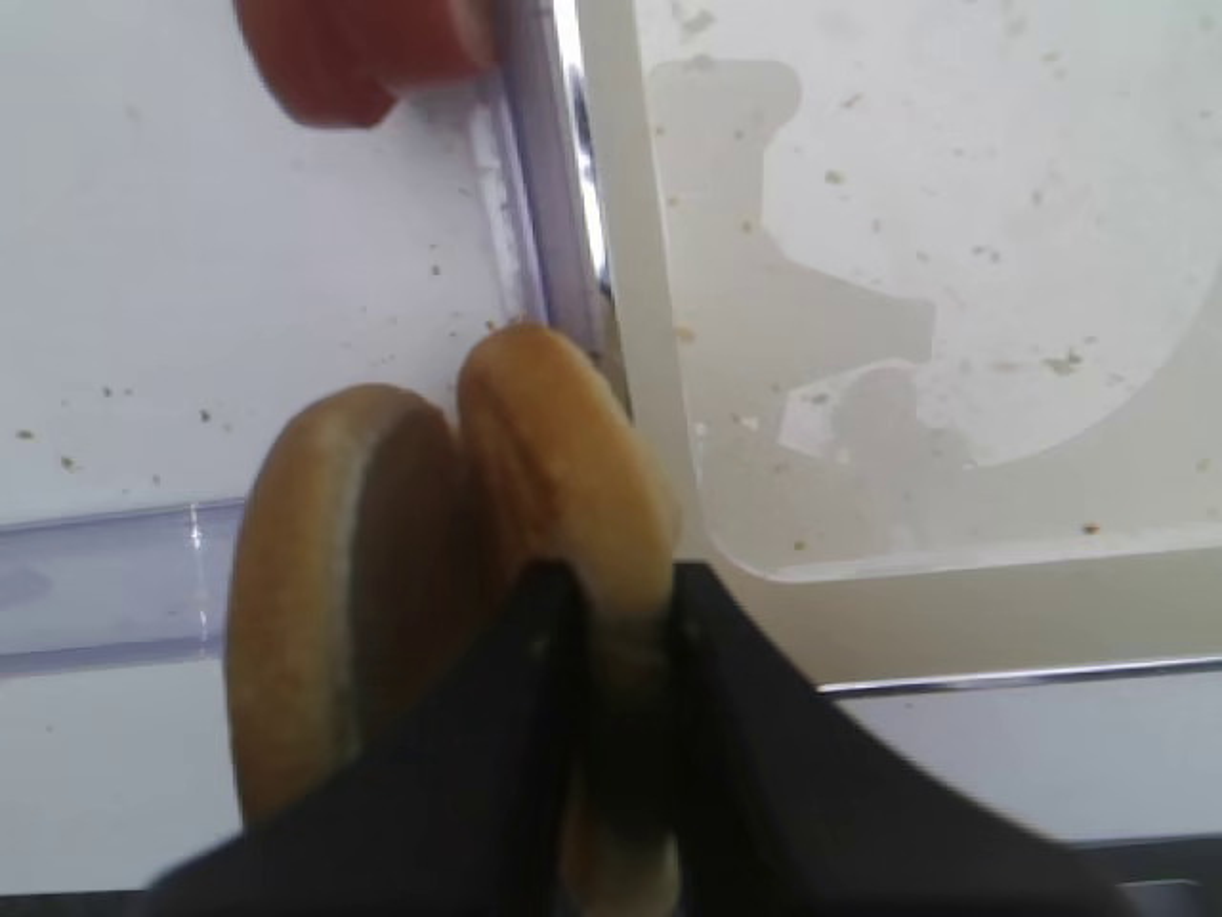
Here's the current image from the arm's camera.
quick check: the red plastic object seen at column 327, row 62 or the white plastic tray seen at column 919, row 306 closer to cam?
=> red plastic object
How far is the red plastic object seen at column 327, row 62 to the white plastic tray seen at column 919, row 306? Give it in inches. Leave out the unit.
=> 4.3
